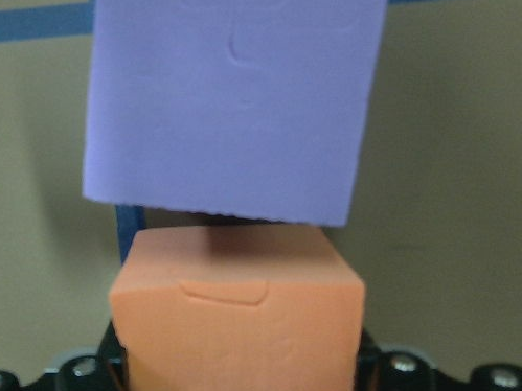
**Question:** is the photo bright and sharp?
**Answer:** not really, it's a bit dim and soft, with shadows on the surface.

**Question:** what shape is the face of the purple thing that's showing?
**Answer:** roughly square

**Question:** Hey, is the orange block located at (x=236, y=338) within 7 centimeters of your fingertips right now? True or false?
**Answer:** true

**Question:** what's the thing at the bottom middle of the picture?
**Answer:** an orange block

